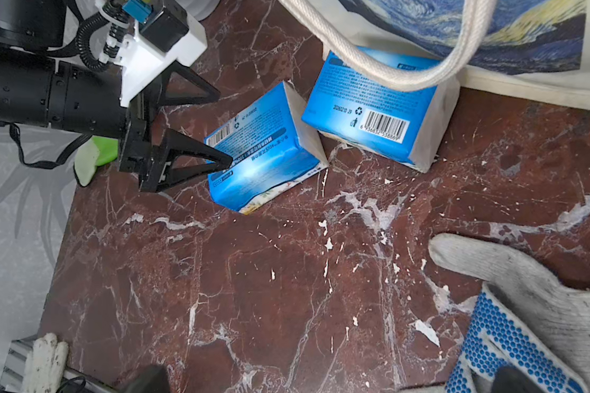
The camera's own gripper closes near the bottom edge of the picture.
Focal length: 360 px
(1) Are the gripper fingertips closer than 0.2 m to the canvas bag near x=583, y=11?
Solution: no
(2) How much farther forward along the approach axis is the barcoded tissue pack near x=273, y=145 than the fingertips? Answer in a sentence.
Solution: The axial distance from the jaws to the barcoded tissue pack near x=273, y=145 is 0.303 m.
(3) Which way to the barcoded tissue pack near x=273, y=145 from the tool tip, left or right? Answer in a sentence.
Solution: To grasp the barcoded tissue pack near x=273, y=145, the jaws have to slide left.
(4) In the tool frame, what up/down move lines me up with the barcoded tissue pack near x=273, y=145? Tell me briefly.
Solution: Move 0.058 m down.
